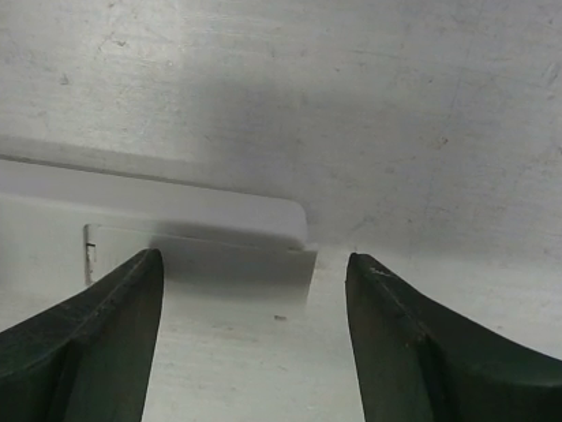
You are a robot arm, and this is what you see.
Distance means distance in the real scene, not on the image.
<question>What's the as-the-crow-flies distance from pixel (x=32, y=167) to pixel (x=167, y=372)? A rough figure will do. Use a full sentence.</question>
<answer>The segment joining pixel (x=32, y=167) and pixel (x=167, y=372) has a length of 9 centimeters.</answer>
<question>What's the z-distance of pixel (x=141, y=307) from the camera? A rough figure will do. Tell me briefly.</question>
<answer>The depth of pixel (x=141, y=307) is 12 centimeters.</answer>
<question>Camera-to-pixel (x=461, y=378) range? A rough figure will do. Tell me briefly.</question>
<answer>Pixel (x=461, y=378) sits 7 centimeters from the camera.</answer>
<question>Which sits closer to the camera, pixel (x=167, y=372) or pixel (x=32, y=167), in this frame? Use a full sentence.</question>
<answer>Comparing pixel (x=167, y=372) with pixel (x=32, y=167), the nearer to the camera is pixel (x=32, y=167).</answer>
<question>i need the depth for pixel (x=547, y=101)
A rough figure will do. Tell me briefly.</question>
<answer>The camera's distance to pixel (x=547, y=101) comes out to 14 centimeters.</answer>
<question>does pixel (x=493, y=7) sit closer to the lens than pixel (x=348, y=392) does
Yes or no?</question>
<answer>yes</answer>
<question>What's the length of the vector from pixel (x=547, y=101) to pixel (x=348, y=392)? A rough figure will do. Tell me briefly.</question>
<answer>Going straight from pixel (x=547, y=101) to pixel (x=348, y=392) covers 12 centimeters.</answer>
